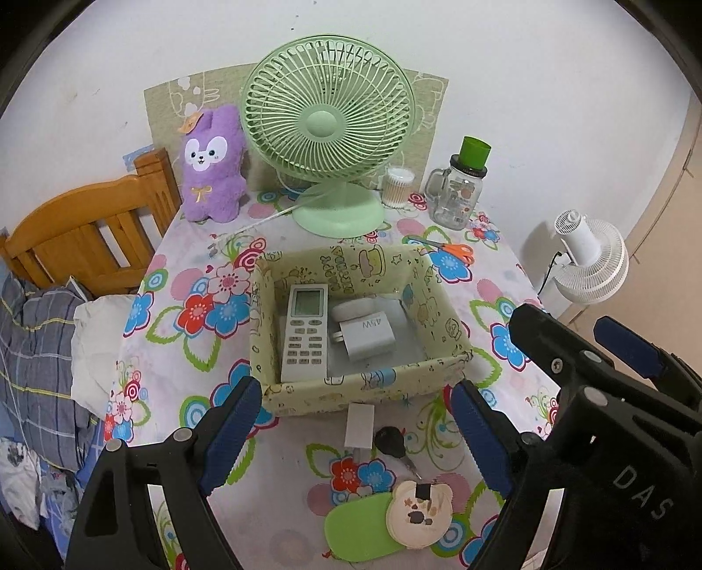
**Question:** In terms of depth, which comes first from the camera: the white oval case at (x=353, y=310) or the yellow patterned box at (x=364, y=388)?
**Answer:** The yellow patterned box

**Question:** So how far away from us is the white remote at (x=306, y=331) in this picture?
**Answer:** 27.2 centimetres

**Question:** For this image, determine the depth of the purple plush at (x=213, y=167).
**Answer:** 37.5 centimetres

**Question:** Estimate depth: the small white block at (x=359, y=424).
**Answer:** 24.3 centimetres

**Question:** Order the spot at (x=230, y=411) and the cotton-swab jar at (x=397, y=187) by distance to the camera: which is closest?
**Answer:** The spot at (x=230, y=411)

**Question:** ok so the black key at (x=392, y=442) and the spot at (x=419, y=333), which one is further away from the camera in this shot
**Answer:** The spot at (x=419, y=333)

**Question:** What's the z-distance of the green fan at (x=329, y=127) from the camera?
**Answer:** 25.7 centimetres

